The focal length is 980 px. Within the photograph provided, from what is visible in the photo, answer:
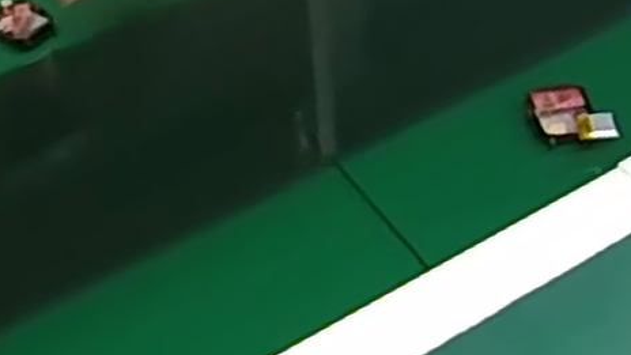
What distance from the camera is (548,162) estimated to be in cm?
59.5

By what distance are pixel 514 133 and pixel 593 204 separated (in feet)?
0.215

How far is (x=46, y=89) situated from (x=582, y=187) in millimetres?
793

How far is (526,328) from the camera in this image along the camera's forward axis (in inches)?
19.83

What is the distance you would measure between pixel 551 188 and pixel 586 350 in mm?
126

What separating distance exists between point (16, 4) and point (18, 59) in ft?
0.128

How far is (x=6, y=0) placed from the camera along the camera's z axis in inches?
27.46

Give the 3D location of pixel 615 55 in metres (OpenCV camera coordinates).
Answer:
(0.200, -0.082, 0.657)

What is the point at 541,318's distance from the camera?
0.507 meters

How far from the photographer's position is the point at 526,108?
1.995ft

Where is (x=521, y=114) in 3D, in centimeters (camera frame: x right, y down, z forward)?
(12.6, -3.8, 60.4)

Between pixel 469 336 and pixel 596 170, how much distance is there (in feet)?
0.502

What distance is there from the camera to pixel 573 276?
20.60 inches

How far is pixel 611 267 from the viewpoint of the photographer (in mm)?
527

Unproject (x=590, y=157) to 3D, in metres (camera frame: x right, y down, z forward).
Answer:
(0.165, -0.012, 0.593)

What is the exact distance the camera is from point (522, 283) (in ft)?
1.771

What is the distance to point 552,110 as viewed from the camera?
605 mm
